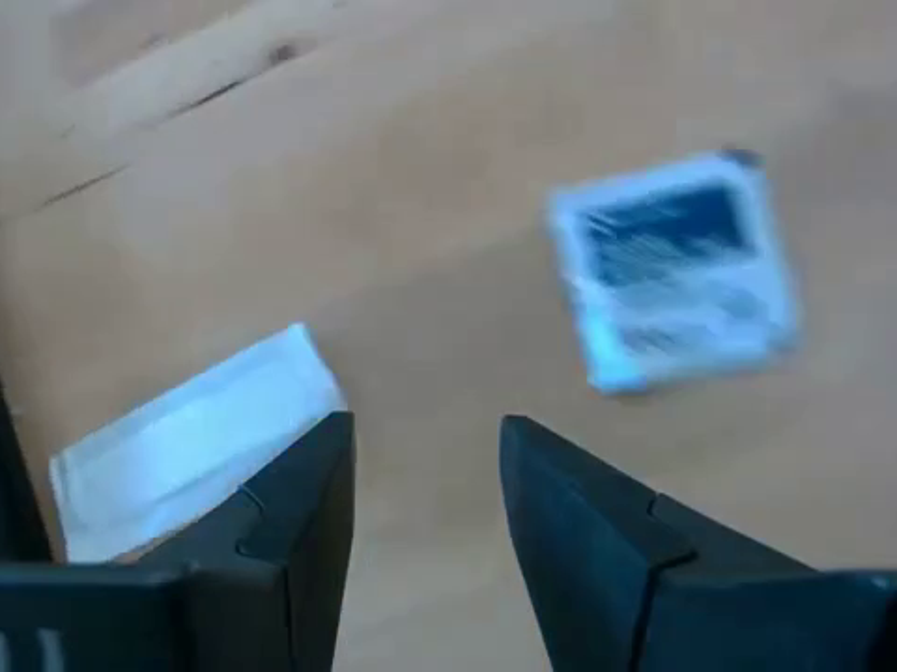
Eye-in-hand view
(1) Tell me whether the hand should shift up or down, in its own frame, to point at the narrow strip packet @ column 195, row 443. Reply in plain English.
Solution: In the end effector's frame, the vertical direction toward the narrow strip packet @ column 195, row 443 is down.
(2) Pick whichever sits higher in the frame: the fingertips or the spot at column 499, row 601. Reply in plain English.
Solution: The fingertips are higher in the frame.
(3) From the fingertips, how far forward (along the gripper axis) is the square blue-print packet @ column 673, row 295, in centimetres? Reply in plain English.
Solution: Ignoring sideways offset, the square blue-print packet @ column 673, row 295 is ahead of the fingertips along the gripper's pointing direction by 6.8 centimetres.
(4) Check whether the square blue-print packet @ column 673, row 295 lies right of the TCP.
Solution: Yep
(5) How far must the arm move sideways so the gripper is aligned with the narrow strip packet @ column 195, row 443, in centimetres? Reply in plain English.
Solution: The left/right displacement of the narrow strip packet @ column 195, row 443 relative to the tool tip is 7.1 centimetres left.
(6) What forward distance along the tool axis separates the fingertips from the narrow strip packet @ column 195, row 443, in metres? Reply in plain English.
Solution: Moving straight along its axis, the tool tip reaches the level of the narrow strip packet @ column 195, row 443 after 0.075 metres.
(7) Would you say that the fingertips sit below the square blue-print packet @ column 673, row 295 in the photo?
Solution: Yep.
